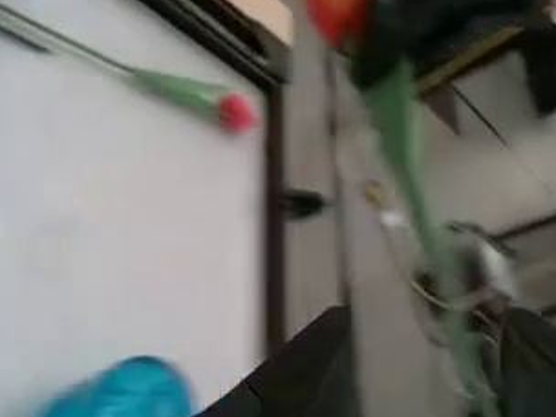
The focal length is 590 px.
the surface at <478, 231> camera depth: 11.5 feet
which nearer the surface at <487, 286> vs the surface at <383, 408>: The surface at <383, 408>
depth of the surface at <536, 416>: 0.3 feet
the surface at <419, 368> observed depth: 8.3 feet
depth to the surface at <63, 322>: 1.4 feet
distance camera to the surface at <81, 357>: 1.4 feet
